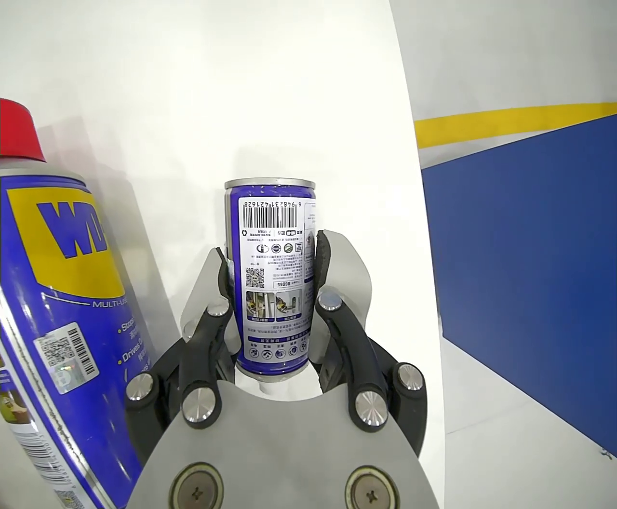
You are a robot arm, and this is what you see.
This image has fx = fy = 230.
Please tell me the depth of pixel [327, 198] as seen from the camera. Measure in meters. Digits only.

0.140

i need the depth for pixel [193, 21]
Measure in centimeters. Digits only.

12.2

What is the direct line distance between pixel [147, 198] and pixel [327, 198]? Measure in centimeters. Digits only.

10.4

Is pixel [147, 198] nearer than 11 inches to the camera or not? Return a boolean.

true

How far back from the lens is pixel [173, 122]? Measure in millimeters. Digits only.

128

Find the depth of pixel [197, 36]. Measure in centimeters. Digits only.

12.4

